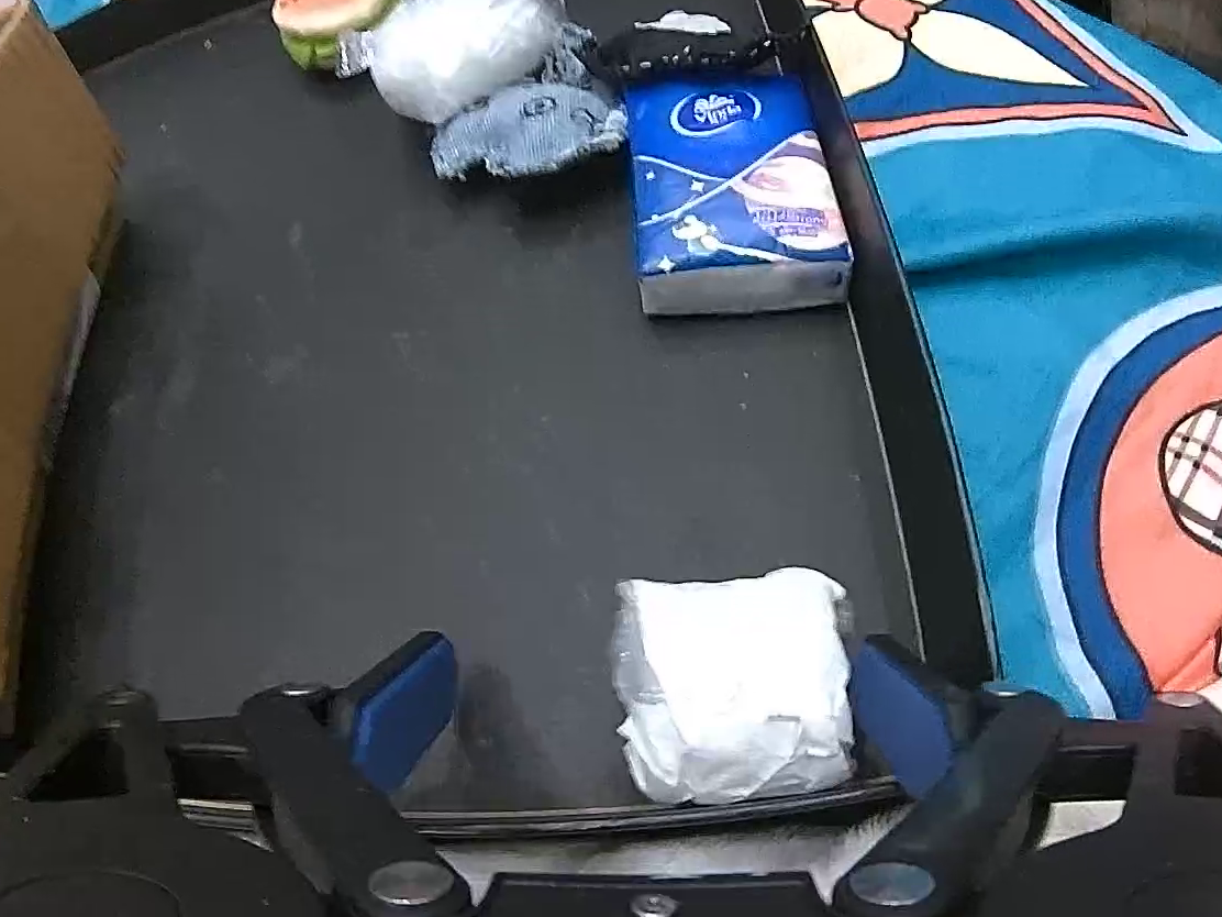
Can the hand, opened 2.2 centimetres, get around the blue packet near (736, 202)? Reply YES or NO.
NO
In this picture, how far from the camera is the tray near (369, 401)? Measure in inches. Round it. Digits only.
8
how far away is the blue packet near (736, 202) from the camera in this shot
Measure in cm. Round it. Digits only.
19
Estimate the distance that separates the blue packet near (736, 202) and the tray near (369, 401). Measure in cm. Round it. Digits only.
10
